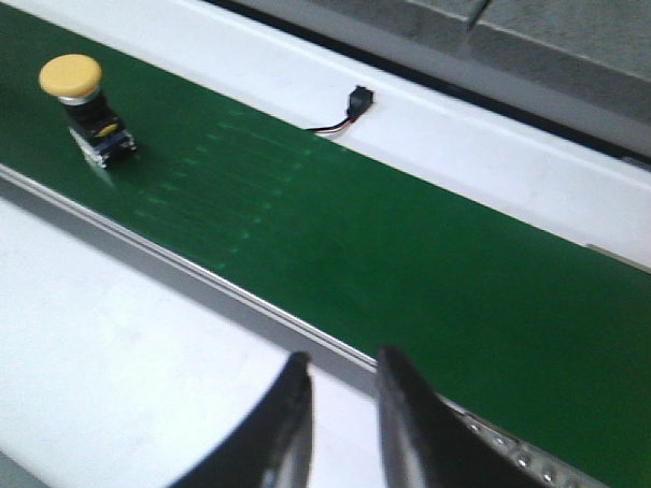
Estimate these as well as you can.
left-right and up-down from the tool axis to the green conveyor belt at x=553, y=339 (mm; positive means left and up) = [-130, -103]
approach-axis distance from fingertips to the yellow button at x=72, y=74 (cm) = 27
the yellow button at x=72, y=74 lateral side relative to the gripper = left
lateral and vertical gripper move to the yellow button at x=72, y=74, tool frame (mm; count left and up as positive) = [181, 53]
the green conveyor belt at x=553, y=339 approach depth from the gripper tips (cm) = 20
